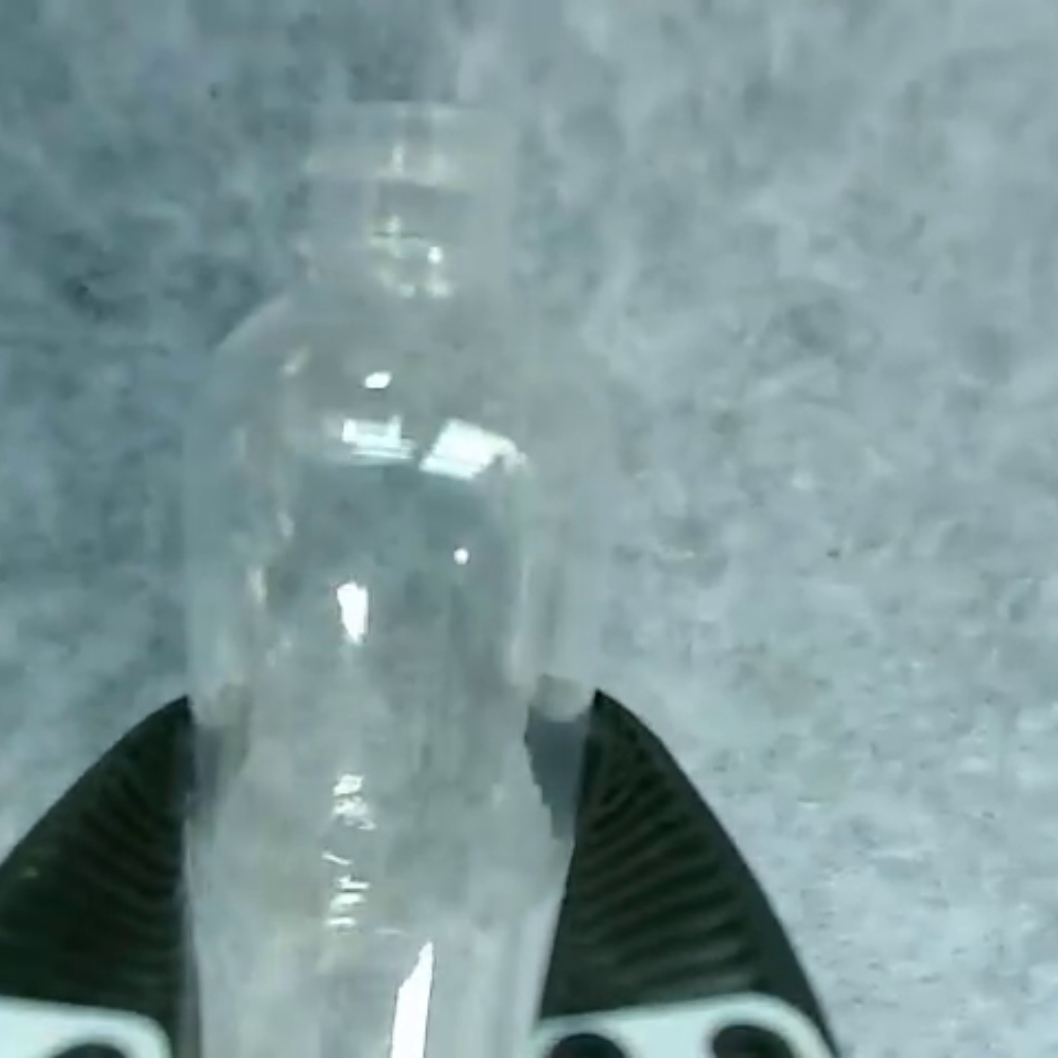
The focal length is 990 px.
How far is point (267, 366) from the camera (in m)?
0.11
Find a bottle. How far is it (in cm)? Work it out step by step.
Pixel: (389, 461)
Edges: (188, 580), (580, 580)
Span in pixels = 580 - 188 = 392 px
Actual span ≈ 4.7 cm
Distance from the camera = focal length · actual span / span in pixels = 990 · 4.7 / 392 = 11.9 cm
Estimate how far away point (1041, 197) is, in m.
0.11
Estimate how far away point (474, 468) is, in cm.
10.9
